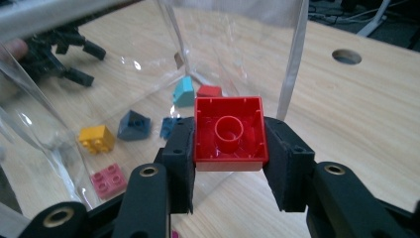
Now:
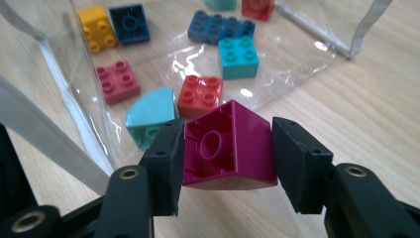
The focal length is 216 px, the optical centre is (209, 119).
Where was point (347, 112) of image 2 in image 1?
hidden
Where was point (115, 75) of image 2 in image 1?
[108, 177]
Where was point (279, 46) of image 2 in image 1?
hidden
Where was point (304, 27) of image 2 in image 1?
hidden
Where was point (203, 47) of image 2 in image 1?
hidden
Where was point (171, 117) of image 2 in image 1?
hidden
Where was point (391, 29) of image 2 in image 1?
[310, 107]
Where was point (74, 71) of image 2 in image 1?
[78, 173]
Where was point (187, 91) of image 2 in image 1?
hidden
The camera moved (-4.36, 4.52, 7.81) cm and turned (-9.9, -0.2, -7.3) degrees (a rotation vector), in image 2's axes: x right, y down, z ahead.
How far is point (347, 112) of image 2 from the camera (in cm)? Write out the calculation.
In image 1: hidden, so can't triangulate
Estimated depth ≈ 18.0 cm
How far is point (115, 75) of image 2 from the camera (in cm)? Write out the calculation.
In image 1: (108, 177)
Lens distortion: small
With the camera's turn undone = (108, 177) rotated by (9.9, 0.2, 7.3) degrees = (107, 126)
Parallax in y = 126 - 75 = 51 px
Pixels from centre = 126 - 119 = 7 px
Depth = (focal length · move down - pixels from centre · move ahead) / parallax = (216 · 4.52 - 7 · 7.81) / 51 = (976.32 - 54.67) / 51 = 921.65 / 51 = 18.1 cm
